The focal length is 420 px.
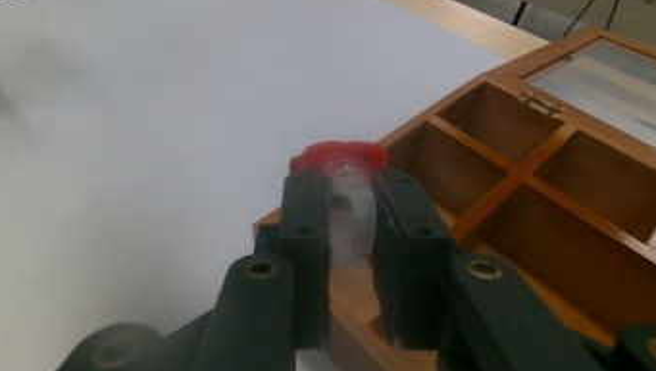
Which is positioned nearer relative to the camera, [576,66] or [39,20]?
[576,66]

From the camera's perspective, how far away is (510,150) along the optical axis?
11.37 inches

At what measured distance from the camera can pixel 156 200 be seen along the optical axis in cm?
26.6

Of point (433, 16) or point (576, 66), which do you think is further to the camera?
point (433, 16)

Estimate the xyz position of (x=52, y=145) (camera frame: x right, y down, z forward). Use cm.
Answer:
(-20.2, -3.0, 29.5)

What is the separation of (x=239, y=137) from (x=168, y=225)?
3.40 inches

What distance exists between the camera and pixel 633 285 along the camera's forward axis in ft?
0.67

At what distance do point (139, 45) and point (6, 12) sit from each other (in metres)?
0.17

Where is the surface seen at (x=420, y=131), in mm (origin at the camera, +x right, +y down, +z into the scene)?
(55, -32, 251)

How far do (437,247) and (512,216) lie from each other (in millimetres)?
184

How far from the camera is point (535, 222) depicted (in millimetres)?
227

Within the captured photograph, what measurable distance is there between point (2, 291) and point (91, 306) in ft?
0.17

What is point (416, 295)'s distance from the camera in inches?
2.92

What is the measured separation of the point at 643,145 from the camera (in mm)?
249

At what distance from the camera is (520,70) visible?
0.30m

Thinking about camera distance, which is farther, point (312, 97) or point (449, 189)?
point (312, 97)

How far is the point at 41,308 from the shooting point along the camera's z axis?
0.22 meters
